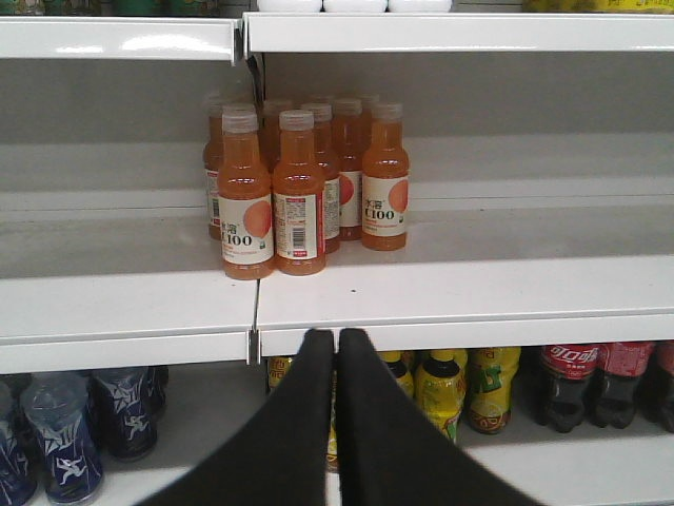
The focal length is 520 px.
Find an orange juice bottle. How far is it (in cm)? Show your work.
Location: (384, 160)
Opposite edges: (384, 250), (386, 103)
Span in pixels = √((386 - 384)² + (250 - 103)²) = 147 px
Physical span ≈ 19.6 cm
Depth = focal length · physical span / span in pixels = 520 · 19.6 / 147 = 69.3 cm
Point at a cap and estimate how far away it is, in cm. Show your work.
Location: (296, 120)
Opposite edges: (279, 120), (313, 120)
Span in pixels = 313 - 279 = 34 px
Physical span ≈ 3.8 cm
Depth = focal length · physical span / span in pixels = 520 · 3.8 / 34 = 58.1 cm
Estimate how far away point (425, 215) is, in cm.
85.6
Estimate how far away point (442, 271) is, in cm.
66.7
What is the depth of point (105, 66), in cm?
75.7
